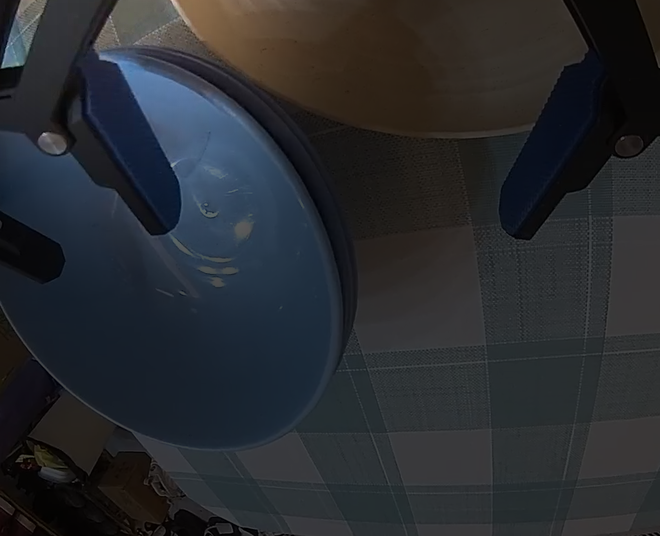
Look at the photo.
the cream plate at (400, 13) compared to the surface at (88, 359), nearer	the cream plate at (400, 13)
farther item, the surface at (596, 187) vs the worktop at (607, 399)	the worktop at (607, 399)
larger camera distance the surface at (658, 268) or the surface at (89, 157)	the surface at (658, 268)
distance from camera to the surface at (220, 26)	182 millimeters
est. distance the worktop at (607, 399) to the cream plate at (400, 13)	316 millimeters
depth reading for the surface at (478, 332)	284 millimeters
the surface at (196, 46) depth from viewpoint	216 millimeters
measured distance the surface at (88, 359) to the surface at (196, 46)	205 millimeters
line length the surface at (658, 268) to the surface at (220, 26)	290 millimeters
